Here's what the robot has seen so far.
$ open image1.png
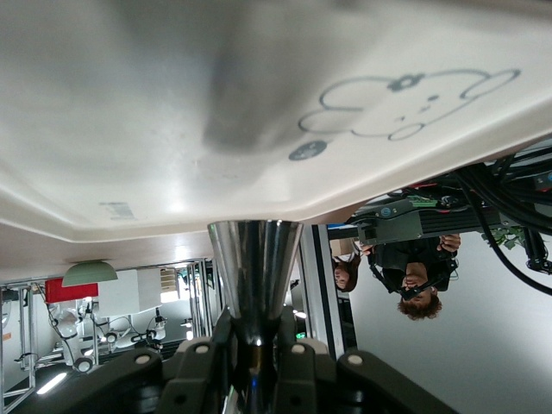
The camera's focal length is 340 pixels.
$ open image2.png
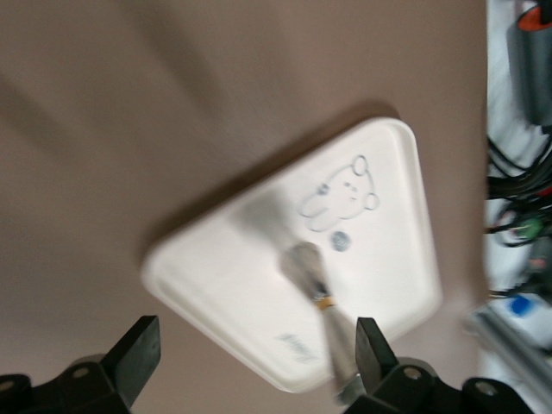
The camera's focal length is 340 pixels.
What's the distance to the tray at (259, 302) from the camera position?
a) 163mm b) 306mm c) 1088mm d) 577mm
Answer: b) 306mm
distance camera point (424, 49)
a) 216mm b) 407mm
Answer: a) 216mm
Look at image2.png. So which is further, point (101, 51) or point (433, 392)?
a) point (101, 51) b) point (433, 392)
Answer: a) point (101, 51)
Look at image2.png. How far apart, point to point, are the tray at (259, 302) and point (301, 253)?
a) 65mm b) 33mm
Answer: a) 65mm
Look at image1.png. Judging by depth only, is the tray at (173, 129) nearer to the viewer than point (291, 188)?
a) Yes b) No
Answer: a) Yes
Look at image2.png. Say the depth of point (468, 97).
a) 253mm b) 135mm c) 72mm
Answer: a) 253mm
